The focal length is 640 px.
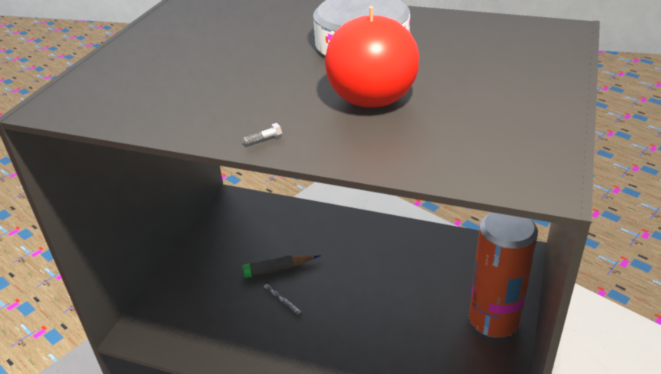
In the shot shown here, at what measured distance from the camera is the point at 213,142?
1.542 feet

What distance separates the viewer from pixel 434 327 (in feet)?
2.229

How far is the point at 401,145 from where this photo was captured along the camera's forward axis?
455 millimetres

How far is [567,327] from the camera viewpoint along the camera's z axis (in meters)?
1.028

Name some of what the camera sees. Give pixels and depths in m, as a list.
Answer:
- bolt (264, 134): 0.463 m
- marker (275, 265): 0.747 m
- can (501, 273): 0.605 m

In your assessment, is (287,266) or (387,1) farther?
(287,266)

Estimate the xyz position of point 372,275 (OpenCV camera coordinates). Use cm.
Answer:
(4.8, 10.2, 74.4)

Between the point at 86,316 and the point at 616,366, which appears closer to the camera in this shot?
the point at 86,316

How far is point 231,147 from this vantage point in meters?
0.463

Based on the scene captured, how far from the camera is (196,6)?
2.230ft

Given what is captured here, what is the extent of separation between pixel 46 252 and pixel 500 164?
2289mm

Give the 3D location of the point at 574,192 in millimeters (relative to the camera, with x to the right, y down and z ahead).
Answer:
(153, 4, 403)

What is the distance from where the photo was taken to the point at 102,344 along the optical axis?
68.3 cm

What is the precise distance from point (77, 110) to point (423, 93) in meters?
0.278

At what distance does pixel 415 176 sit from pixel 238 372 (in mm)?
329

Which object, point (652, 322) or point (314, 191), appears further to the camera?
point (314, 191)

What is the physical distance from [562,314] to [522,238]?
0.527 ft

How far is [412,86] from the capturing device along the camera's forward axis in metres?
0.520
